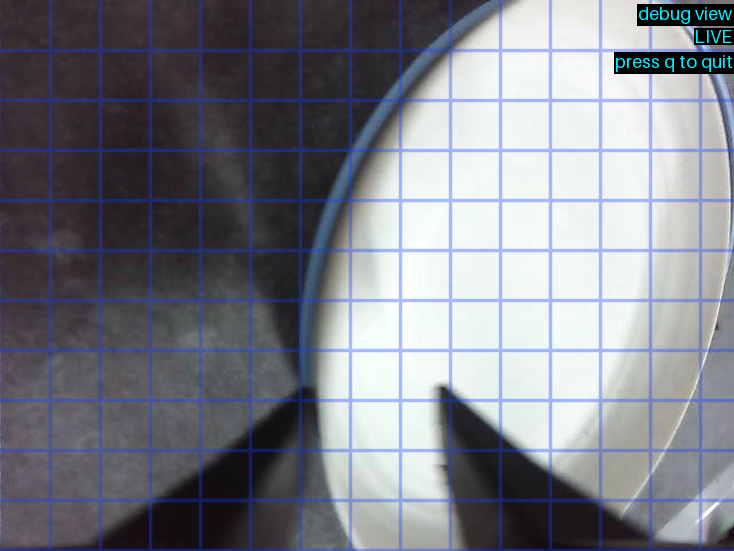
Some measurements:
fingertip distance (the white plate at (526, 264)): 0.09 m
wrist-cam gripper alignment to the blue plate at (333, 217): Left by 0.01 m; up by 0.04 m
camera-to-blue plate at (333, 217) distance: 0.14 m
